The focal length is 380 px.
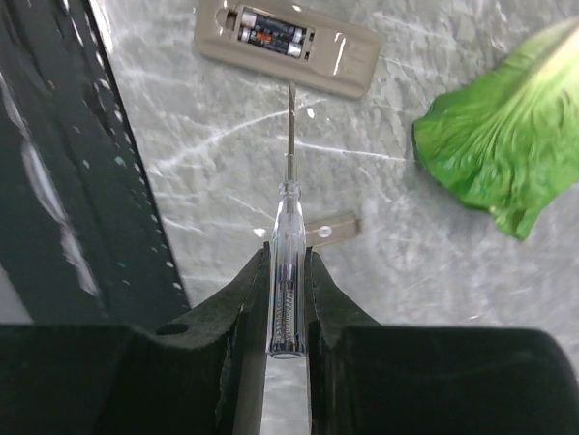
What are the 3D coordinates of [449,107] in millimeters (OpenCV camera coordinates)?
(126, -87, 293)

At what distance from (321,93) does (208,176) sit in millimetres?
110

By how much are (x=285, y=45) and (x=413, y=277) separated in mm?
249

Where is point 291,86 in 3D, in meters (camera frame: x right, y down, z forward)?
(0.002, -0.099, 0.287)

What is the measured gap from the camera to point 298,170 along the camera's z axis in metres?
0.314

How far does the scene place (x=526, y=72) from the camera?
0.873 feet

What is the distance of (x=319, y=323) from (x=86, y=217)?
0.262m

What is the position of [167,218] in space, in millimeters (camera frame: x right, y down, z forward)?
(-97, 1, 304)

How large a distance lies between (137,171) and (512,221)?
0.285 m

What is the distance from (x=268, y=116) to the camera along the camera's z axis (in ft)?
0.967

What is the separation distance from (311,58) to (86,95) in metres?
0.157

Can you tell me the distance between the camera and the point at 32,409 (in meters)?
0.032

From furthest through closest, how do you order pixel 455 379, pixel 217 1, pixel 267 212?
pixel 267 212
pixel 217 1
pixel 455 379

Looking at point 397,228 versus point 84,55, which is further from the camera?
point 397,228

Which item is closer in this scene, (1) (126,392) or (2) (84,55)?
(1) (126,392)

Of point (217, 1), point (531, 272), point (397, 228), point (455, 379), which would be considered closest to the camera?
point (455, 379)

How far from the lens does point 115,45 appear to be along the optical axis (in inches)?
10.13

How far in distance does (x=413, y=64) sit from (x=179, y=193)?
21.5 centimetres

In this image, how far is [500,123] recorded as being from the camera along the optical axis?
26.7 centimetres

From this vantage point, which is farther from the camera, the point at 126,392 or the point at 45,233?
the point at 45,233

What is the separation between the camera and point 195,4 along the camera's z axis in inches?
10.19

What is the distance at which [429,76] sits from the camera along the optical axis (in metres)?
0.312

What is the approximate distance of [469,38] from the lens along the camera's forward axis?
30.8 cm
